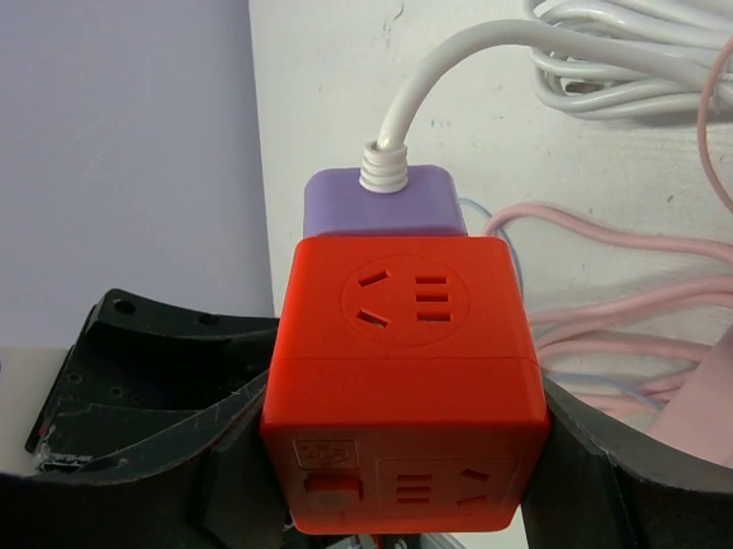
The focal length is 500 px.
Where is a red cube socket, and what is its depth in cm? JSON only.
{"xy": [406, 419], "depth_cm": 9.7}
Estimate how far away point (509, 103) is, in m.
0.30
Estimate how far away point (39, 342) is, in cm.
58.5
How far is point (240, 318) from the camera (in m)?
0.22
